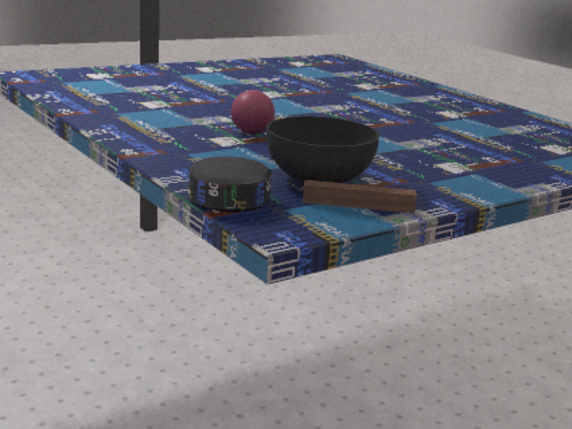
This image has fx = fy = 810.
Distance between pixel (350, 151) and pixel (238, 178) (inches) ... 5.1 in
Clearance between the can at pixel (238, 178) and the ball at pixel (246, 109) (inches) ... 7.5 in
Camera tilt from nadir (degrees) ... 69 degrees
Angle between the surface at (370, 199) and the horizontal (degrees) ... 90 degrees
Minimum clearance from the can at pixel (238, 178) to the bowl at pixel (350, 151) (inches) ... 1.0 in
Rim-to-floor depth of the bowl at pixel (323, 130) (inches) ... 2.0 in
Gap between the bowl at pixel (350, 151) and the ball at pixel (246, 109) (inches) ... 4.2 in
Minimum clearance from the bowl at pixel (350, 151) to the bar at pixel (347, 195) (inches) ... 0.4 in
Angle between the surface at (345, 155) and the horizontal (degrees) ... 85 degrees
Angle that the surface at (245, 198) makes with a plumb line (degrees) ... 0 degrees
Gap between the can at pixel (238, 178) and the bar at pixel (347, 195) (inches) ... 1.4 in
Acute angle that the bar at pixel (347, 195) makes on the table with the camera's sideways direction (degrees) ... 6 degrees
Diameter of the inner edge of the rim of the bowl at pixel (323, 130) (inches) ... 4.8 in
